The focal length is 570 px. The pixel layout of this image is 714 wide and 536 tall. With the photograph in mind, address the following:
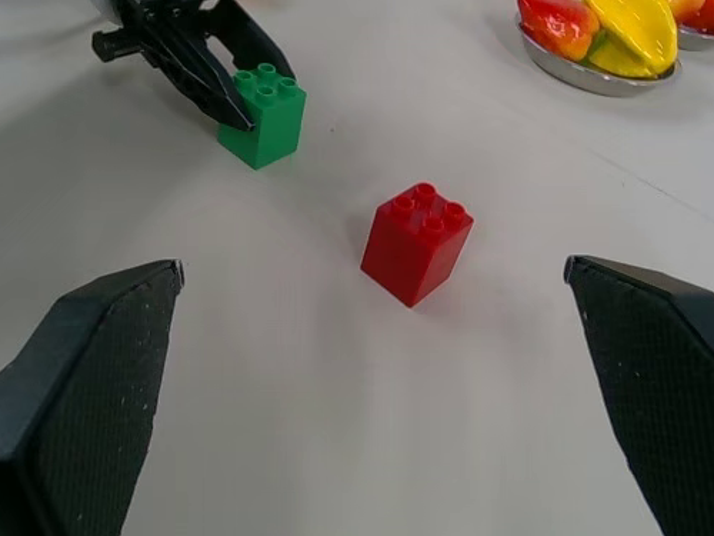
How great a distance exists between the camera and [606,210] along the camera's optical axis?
333mm

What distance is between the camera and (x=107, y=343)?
72 mm

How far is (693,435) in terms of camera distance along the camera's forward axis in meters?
0.07

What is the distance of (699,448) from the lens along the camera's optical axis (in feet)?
0.22

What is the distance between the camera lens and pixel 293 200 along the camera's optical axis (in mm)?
291

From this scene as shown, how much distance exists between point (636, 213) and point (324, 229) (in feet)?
0.63

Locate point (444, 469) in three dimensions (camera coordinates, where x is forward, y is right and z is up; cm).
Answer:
(20.6, 3.1, -7.2)

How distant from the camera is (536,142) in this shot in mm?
373

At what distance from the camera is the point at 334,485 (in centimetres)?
19.6

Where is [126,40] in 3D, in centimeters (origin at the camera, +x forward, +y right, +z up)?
(28.4, -11.9, 11.8)

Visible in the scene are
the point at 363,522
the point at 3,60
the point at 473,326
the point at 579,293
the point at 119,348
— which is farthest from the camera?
the point at 3,60

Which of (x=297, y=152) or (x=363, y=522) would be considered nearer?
(x=363, y=522)

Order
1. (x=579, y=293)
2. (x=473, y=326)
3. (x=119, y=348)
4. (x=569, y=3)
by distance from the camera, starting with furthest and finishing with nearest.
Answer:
(x=569, y=3) → (x=473, y=326) → (x=579, y=293) → (x=119, y=348)

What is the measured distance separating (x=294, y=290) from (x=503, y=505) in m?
0.12

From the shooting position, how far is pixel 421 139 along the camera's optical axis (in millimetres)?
351

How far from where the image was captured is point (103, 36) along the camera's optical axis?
0.28 m

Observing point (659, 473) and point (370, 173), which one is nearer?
point (659, 473)

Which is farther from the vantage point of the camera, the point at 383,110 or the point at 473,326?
the point at 383,110

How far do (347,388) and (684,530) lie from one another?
0.521ft

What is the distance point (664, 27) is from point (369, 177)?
308mm

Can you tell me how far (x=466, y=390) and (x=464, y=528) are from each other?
0.06 metres

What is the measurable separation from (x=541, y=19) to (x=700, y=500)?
45.2cm

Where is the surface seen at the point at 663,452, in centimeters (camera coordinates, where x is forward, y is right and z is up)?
(7.5, 4.0, -2.4)
